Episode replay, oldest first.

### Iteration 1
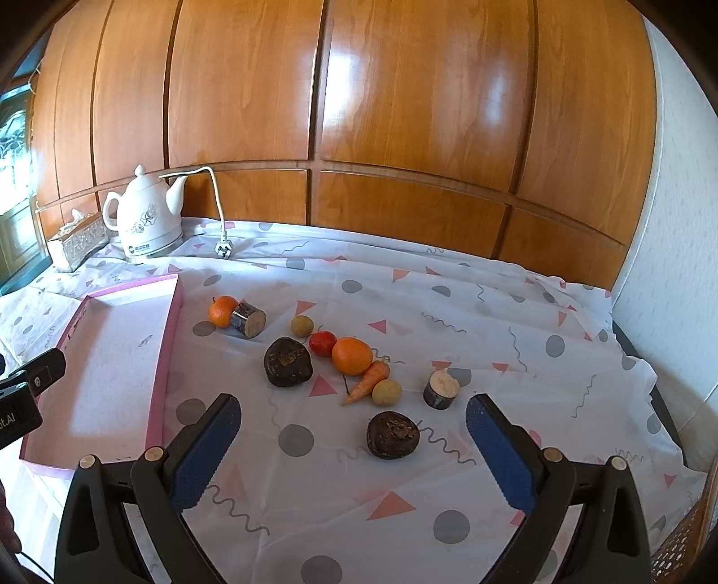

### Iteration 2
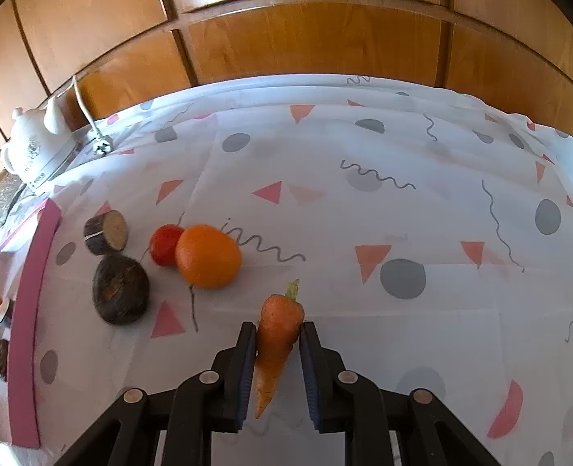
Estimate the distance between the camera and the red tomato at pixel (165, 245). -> about 15.4 centimeters
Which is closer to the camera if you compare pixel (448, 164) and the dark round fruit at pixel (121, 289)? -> the dark round fruit at pixel (121, 289)
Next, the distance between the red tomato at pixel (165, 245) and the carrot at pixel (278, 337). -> about 10.0 centimeters
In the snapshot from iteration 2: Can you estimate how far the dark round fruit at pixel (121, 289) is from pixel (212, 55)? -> about 36.1 centimeters
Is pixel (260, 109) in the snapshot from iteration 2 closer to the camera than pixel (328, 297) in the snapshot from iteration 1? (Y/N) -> Y
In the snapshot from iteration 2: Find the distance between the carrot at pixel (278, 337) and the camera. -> about 10.5 centimeters
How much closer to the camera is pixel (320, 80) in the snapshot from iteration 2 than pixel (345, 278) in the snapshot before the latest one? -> 11.4 centimeters
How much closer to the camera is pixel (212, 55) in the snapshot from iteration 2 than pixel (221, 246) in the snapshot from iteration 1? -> 14.5 centimeters
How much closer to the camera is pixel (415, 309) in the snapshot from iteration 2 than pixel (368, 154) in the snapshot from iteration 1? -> 31.1 centimeters
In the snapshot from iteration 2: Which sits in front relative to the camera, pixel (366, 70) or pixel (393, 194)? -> pixel (393, 194)
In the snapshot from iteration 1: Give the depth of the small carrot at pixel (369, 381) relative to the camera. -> about 26.2 centimeters
